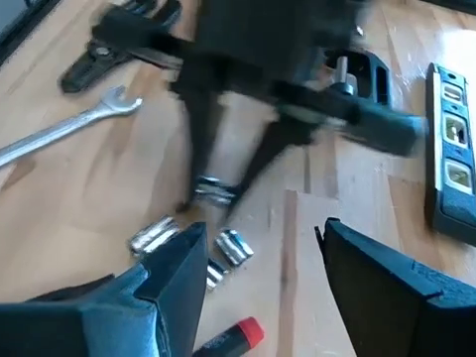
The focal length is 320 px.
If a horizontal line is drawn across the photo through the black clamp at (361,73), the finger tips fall below it.
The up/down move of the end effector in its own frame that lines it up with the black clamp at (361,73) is 4.3 cm up.
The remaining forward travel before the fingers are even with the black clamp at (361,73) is 22.1 cm.
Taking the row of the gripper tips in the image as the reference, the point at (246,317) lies below it.
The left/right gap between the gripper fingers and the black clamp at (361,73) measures 10.6 cm right.
